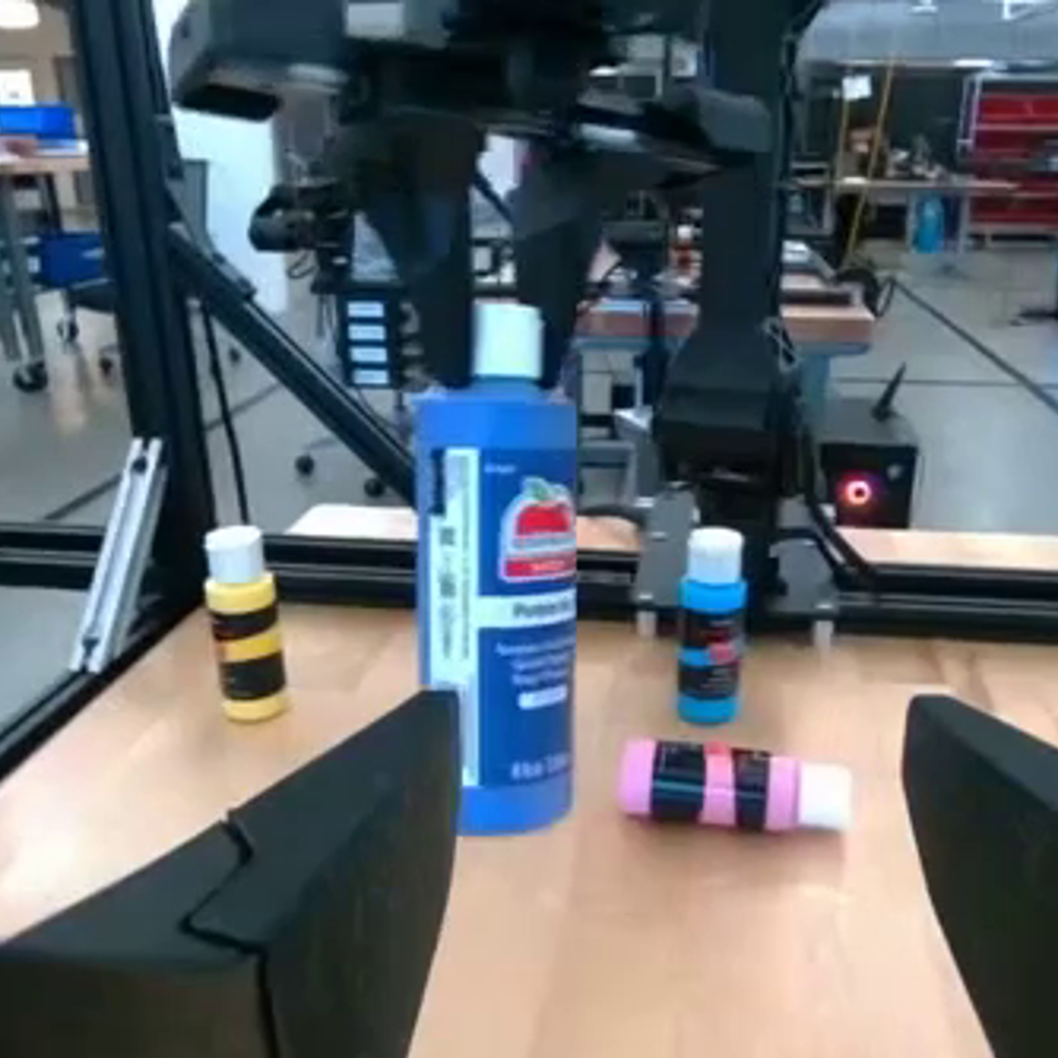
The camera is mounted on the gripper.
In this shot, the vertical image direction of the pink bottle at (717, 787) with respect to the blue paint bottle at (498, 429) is down.
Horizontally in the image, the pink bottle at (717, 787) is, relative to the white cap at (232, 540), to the right.
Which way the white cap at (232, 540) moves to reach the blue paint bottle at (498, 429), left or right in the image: right.
